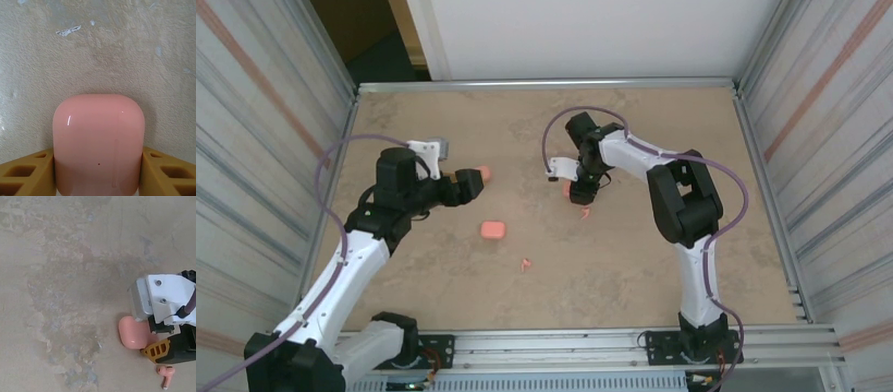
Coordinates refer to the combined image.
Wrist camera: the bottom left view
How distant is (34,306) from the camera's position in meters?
0.336

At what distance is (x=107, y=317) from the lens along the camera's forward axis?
1.277 ft

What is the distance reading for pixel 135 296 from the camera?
0.296m

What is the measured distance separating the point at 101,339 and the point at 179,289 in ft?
0.392

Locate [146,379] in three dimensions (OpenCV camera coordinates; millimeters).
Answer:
(63, 112, 374)

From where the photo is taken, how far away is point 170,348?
13.22 inches

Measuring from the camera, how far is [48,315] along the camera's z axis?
0.340m

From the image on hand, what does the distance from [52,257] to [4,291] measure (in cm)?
9.1

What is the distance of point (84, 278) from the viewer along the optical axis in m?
0.401

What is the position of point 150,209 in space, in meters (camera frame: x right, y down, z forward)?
(0.102, -0.164, 0.583)

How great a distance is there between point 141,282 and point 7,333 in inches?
5.96

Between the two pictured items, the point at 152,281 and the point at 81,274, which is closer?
the point at 152,281

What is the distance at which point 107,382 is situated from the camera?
340mm

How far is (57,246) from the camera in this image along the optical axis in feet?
1.320

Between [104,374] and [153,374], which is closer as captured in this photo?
[104,374]

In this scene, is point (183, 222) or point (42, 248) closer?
point (42, 248)

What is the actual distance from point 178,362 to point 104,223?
25.3 cm
